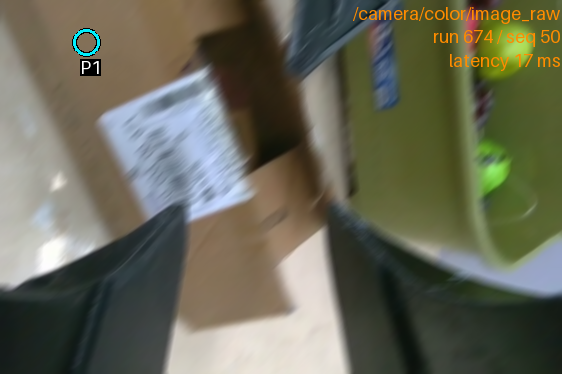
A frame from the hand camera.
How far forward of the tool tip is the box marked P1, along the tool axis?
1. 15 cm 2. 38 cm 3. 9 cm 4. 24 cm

3

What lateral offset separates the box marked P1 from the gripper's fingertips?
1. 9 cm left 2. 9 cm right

1

